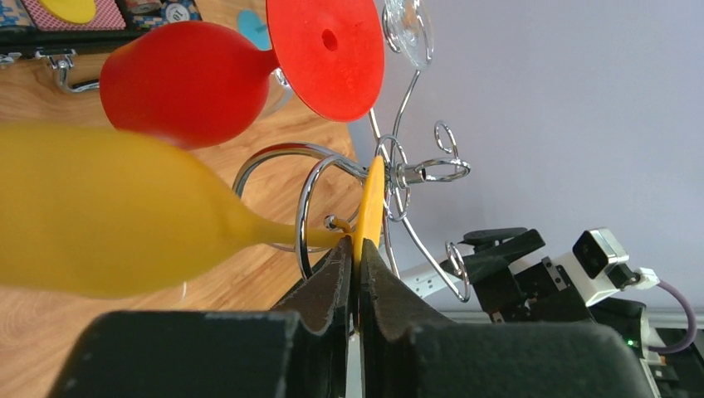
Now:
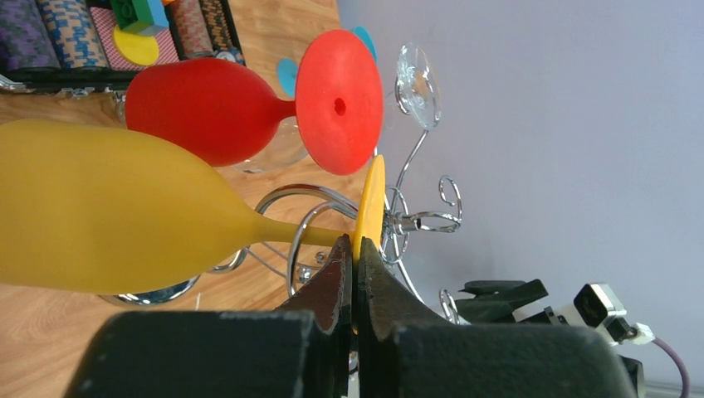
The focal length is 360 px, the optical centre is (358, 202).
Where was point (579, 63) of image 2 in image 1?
out of view
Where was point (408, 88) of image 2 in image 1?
[397, 21]
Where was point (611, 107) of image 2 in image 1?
[593, 39]
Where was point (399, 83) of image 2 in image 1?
[387, 16]
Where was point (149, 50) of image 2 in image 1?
[85, 5]
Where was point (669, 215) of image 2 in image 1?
[651, 147]
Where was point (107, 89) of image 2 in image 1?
[38, 53]
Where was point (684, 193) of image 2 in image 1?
[666, 123]
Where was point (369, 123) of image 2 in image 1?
[364, 61]
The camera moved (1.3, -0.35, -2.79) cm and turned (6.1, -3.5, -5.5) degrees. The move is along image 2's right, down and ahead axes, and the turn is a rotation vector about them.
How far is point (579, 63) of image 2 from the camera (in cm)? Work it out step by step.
In image 1: out of view, so can't triangulate
Estimated depth ~ 69.1 cm
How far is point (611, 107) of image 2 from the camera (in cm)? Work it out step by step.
In image 1: (593, 39)
Lens distortion: small
With the camera's turn undone = (593, 39) rotated by (-6.1, 3.5, 5.5) degrees = (629, 101)
Parallax in x = 629 - 611 = 18 px
Pixels from centre = 629 - 358 = 271 px
Depth = (focal length * move right - pixels from centre * move ahead) / parallax = (360 * 1.3 - 271 * (-2.79)) / 18 = (468 - (-756.09)) / 18 = 1224.09 / 18 = 68.0 cm
